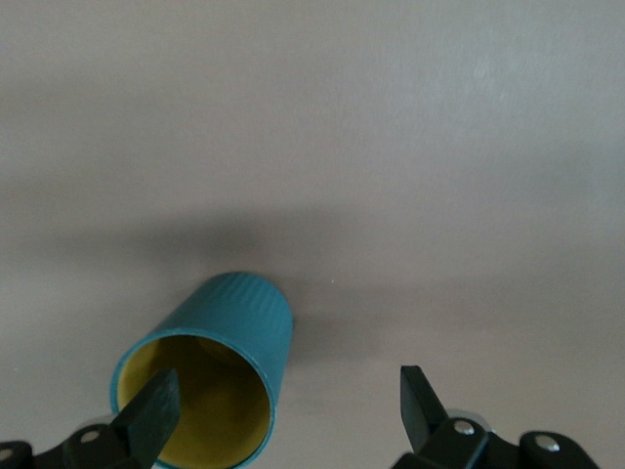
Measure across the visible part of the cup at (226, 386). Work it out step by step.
Actual span: about 7.8 cm
Edges: (166, 317), (270, 436)
Span in pixels = sqrt((270 - 166)^2 + (436 - 317)^2) = 158 px
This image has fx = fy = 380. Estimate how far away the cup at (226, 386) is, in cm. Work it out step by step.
Distance from the camera = focal length * actual span / span in pixels = 380 * 7.8 / 158 = 18.8 cm
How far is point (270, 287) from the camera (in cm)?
25.8
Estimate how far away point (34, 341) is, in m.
0.288
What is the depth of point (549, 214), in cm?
24.6
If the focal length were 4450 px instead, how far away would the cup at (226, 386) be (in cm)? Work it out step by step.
Distance from the camera = focal length * actual span / span in pixels = 4450 * 7.8 / 158 = 219.7 cm
